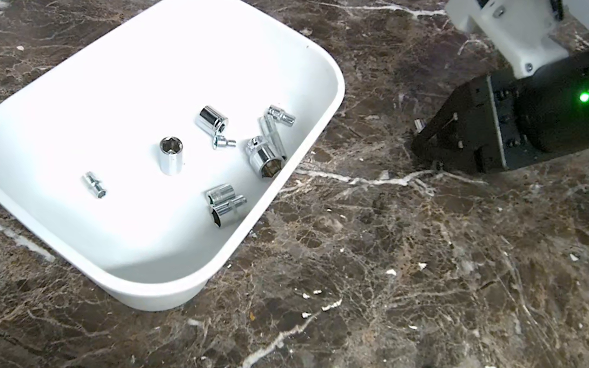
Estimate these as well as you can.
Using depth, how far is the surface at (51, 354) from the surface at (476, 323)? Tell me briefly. It comes to 0.295 m.
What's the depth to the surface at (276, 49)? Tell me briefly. I'd estimate 0.321 m.
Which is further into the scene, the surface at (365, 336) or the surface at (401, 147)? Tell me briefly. The surface at (401, 147) is farther.
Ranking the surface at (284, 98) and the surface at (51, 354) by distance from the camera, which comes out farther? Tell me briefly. The more distant is the surface at (284, 98).
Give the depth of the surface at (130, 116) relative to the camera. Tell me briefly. Looks like 0.292 m.
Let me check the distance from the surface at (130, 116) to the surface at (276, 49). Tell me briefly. Close to 0.134 m.
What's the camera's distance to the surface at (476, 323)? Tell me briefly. About 0.291 m.
